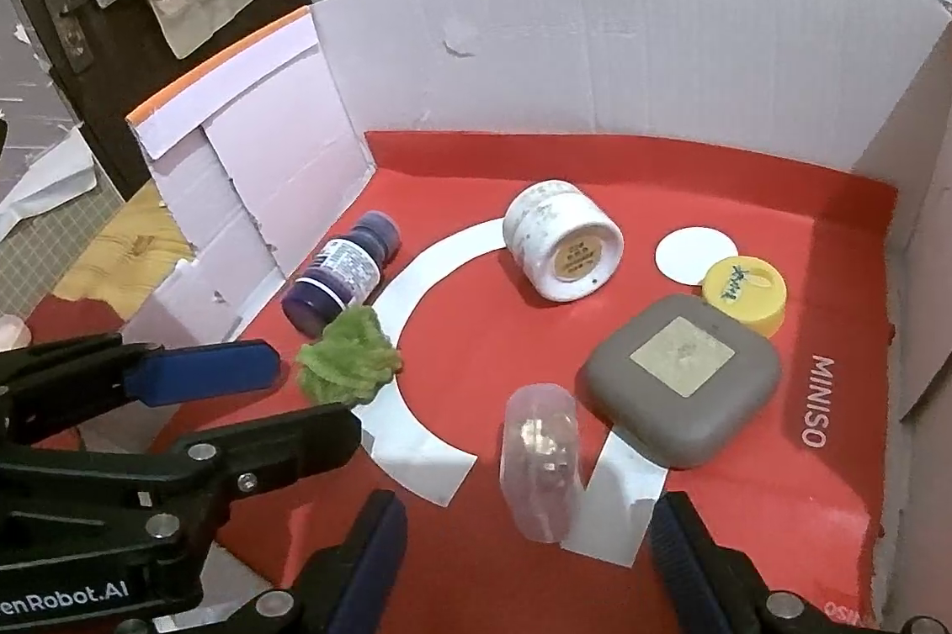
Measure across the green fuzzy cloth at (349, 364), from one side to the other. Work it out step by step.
Actual size ≈ 2.7 cm
Edge pixels: (323, 333), (376, 396)
Apparent size = √((376 - 323)² + (396 - 333)²) = 82 px
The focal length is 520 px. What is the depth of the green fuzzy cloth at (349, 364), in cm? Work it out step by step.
Distance = focal length × actual size / apparent size = 520 × 2.7 / 82 = 17.1 cm
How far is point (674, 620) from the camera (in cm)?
11.2
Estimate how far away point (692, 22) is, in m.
0.15
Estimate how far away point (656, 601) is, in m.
0.12
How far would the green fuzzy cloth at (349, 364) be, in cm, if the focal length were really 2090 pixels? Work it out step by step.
Distance = focal length × actual size / apparent size = 2090 × 2.7 / 82 = 68.8 cm
